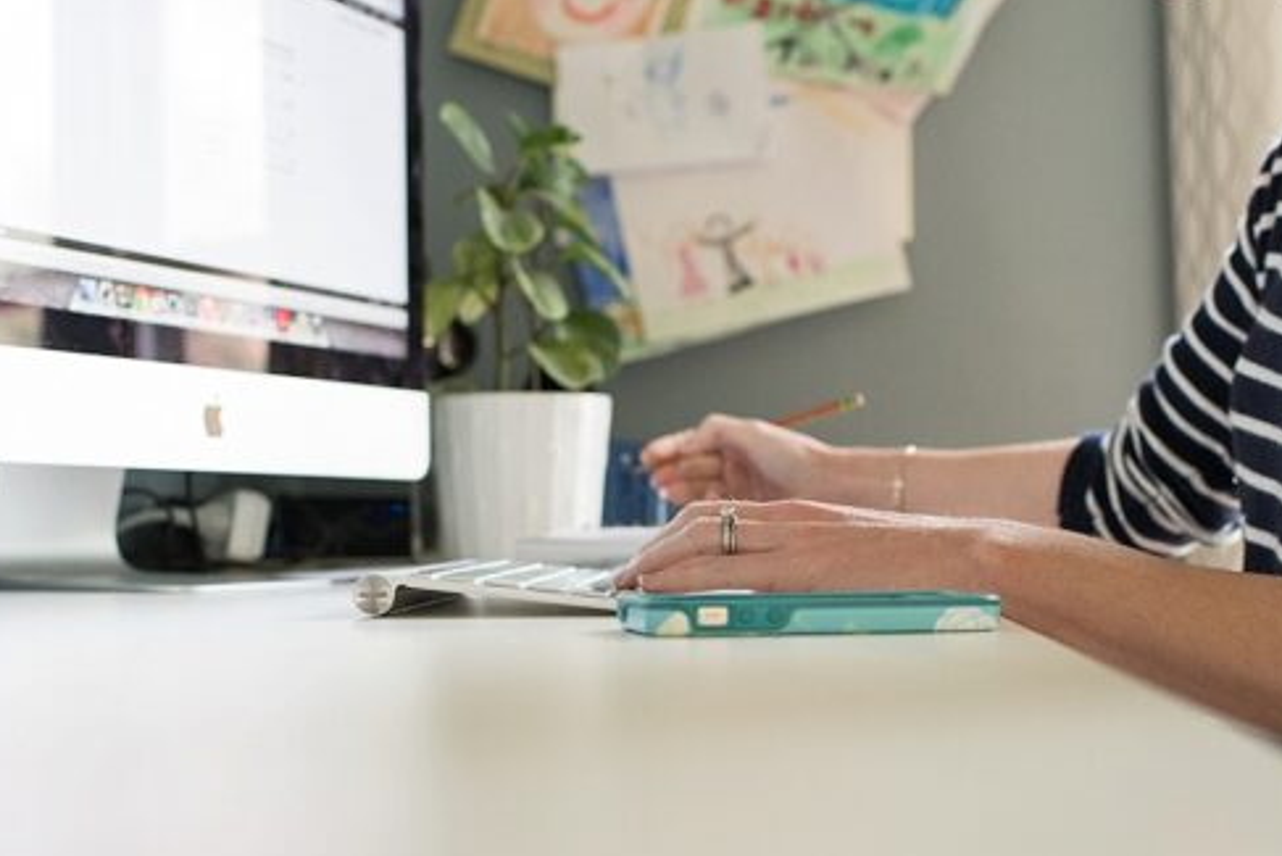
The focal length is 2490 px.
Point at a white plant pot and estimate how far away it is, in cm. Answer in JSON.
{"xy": [517, 467], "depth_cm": 146.5}
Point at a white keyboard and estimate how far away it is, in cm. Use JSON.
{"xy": [485, 586], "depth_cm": 95.2}
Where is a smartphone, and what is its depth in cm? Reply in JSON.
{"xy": [809, 612], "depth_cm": 85.4}
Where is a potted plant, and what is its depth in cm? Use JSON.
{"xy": [519, 346], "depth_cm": 162.9}
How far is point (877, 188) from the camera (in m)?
1.73
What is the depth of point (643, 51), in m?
1.72
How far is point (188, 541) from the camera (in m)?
1.41
